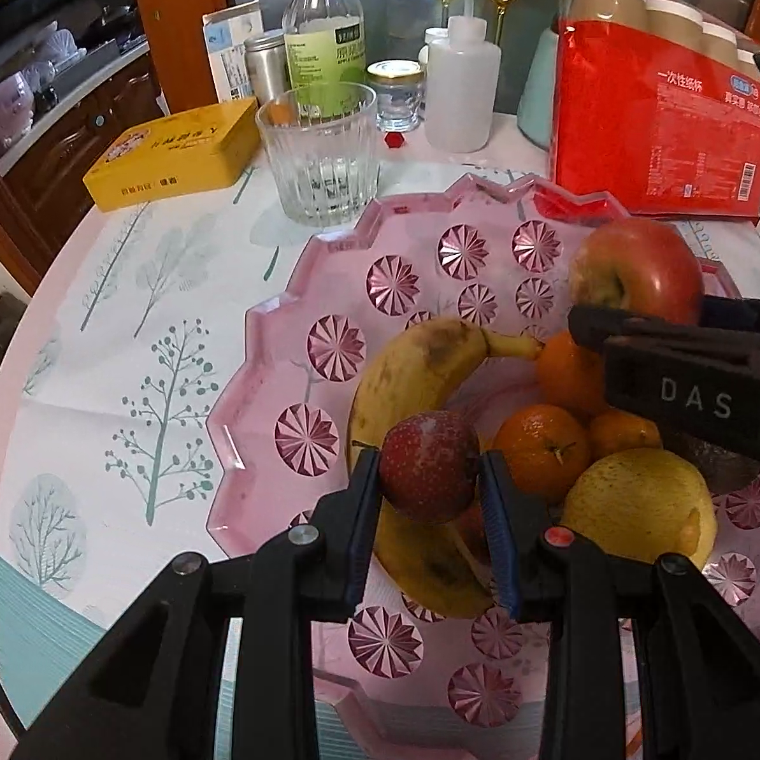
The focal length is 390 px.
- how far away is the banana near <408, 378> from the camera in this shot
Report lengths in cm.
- Approximately 15.3 cm.
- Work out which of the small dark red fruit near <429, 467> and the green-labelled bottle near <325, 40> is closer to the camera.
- The small dark red fruit is closer to the camera.
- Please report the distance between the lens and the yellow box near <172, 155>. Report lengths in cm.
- Somewhere near 25.7 cm.
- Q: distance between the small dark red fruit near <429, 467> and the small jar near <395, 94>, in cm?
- approx 34.5 cm
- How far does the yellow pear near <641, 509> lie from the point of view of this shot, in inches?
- Depth: 4.3 in.
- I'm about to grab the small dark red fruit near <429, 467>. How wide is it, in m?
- I'd say 0.028 m.
